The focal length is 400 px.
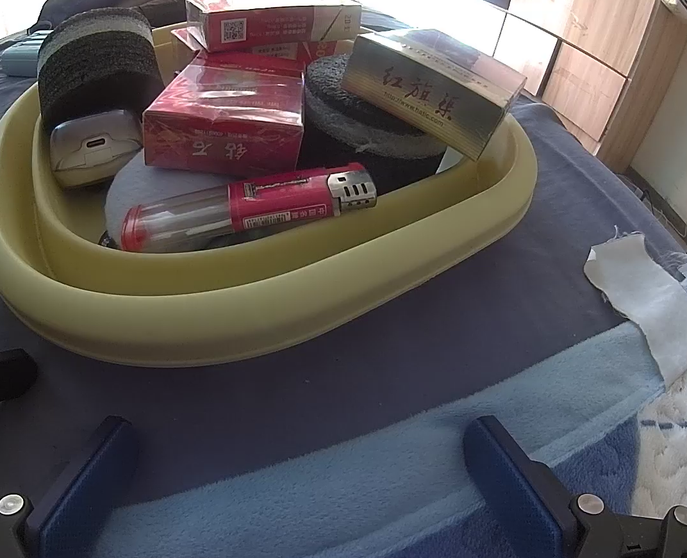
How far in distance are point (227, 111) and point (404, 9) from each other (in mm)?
1896

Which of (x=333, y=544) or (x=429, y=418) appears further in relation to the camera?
(x=429, y=418)

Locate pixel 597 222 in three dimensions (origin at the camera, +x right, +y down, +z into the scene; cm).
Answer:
(15.8, -3.6, 20.9)

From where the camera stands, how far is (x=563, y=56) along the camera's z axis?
1.173 m

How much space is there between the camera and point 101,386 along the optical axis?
113mm

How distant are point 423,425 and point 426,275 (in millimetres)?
47

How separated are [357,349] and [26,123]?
8.13 inches

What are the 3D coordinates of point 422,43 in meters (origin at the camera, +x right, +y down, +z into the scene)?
(0.033, -0.094, 0.137)

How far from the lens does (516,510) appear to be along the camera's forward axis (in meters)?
0.078

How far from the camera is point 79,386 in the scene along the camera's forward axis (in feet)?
0.365

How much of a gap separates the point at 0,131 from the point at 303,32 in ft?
0.571

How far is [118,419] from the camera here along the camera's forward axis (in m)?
0.097

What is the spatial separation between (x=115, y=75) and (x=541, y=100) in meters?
1.637

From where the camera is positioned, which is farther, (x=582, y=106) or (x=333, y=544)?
(x=582, y=106)

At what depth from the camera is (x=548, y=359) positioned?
5.45 inches

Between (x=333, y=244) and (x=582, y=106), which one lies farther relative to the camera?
(x=582, y=106)

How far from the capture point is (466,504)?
0.100m

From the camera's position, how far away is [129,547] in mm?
77

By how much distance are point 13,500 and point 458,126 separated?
169 millimetres

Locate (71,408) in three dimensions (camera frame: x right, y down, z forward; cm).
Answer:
(-9.1, 4.3, 10.5)

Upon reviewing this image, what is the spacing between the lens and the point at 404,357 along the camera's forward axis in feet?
0.445

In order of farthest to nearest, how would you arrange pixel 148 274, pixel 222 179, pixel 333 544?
pixel 222 179 > pixel 148 274 > pixel 333 544

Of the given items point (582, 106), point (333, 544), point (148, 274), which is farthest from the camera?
point (582, 106)
